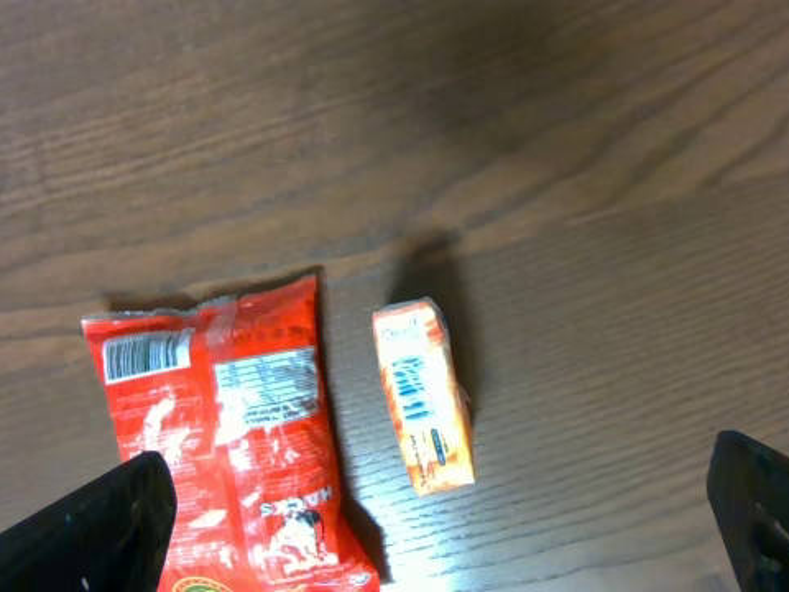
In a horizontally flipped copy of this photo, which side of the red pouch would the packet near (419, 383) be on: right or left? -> left
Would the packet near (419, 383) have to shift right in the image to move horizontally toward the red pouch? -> no
